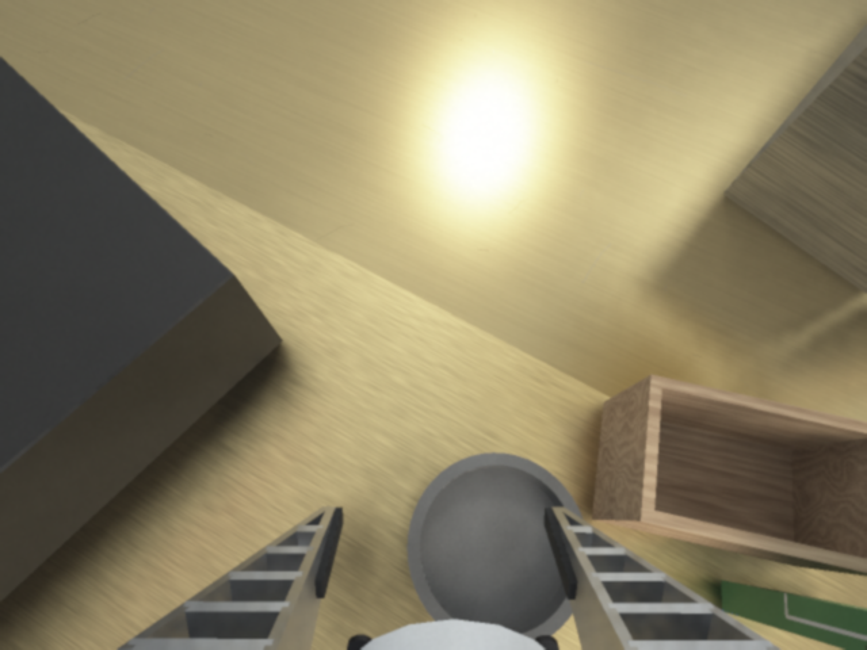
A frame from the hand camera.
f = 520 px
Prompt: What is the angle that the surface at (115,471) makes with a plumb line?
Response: 0°

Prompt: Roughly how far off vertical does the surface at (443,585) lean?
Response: 90°

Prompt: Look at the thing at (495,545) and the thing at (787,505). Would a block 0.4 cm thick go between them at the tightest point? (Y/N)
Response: Y

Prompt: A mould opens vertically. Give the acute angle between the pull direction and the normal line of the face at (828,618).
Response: 90°

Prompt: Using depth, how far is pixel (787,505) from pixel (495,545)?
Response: 12.3 cm

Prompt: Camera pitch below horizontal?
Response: 70°

